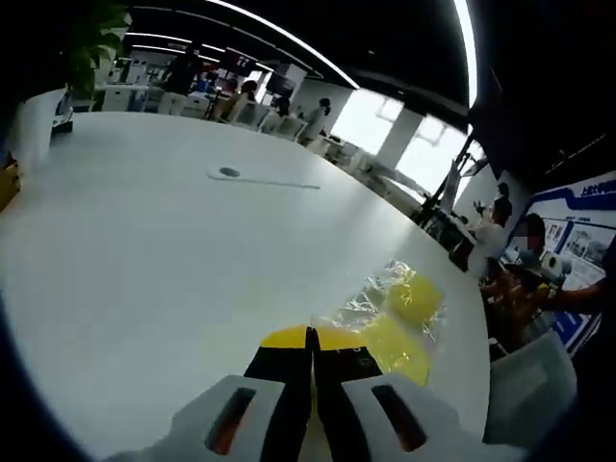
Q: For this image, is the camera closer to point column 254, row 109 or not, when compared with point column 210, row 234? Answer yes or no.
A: no
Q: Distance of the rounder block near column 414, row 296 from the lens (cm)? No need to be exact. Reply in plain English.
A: It's roughly 22 centimeters from the lens.
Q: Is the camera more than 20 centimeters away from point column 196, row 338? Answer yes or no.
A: no
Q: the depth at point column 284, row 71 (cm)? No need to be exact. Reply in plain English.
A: 493 centimeters from the camera.
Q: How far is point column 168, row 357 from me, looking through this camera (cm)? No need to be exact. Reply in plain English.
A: I'd say 9 centimeters.
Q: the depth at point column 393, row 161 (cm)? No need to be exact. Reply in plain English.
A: I'd say 457 centimeters.
